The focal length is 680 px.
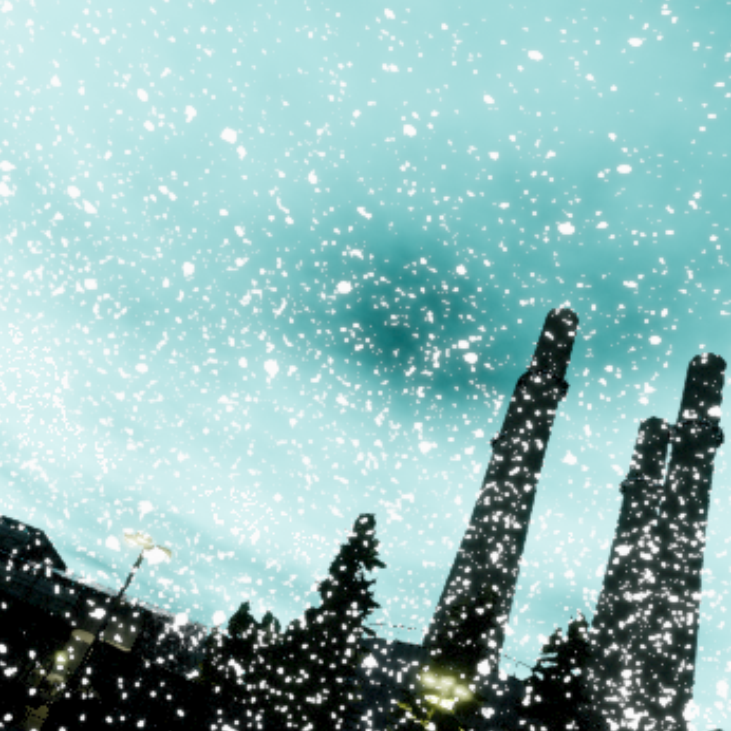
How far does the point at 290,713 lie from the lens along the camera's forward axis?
3607 centimetres

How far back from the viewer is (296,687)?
37.4 m

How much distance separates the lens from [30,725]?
30.8 meters

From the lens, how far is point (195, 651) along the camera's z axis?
45302mm

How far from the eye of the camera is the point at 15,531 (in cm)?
4018

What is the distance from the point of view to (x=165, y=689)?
84.1 feet

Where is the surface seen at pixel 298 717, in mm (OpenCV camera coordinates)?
(-3841, 20386, 35609)

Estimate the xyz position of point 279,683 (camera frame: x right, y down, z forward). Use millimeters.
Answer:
(-5532, 20705, 40286)

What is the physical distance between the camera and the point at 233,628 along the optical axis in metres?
36.5

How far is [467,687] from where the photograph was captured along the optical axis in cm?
3423

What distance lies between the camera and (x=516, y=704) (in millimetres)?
39525

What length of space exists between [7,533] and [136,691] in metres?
19.9

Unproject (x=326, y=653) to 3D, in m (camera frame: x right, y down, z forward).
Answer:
(-2.45, 18.16, 39.24)
